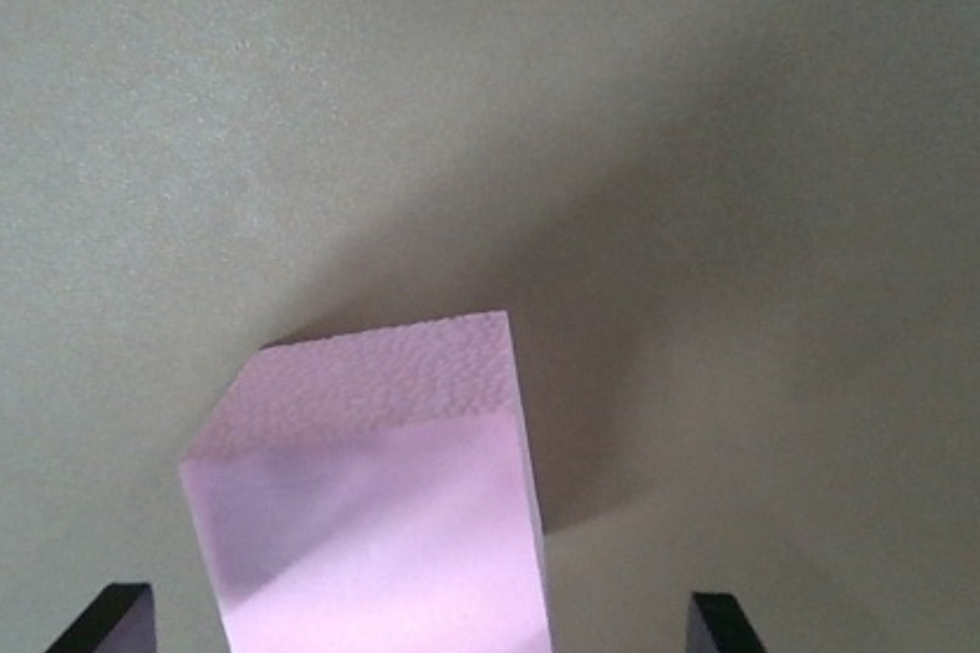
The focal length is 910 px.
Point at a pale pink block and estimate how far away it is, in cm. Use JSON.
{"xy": [376, 530], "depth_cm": 16.1}
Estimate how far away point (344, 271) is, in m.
0.21
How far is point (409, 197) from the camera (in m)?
0.20
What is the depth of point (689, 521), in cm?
22.7
